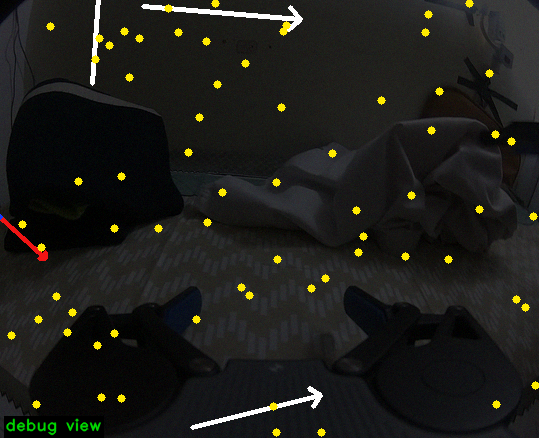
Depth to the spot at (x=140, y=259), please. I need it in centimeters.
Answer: 17
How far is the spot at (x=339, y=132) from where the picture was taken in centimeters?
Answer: 39
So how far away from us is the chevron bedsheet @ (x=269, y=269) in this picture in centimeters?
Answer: 18
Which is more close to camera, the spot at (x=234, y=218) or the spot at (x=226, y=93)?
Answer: spot at (x=234, y=218)
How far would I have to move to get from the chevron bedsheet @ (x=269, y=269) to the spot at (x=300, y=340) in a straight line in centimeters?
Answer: 6
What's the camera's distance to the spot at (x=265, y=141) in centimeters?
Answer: 40
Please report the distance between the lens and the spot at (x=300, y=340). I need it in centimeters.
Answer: 13
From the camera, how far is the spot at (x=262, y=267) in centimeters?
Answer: 18
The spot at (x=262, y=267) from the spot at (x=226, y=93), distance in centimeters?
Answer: 31
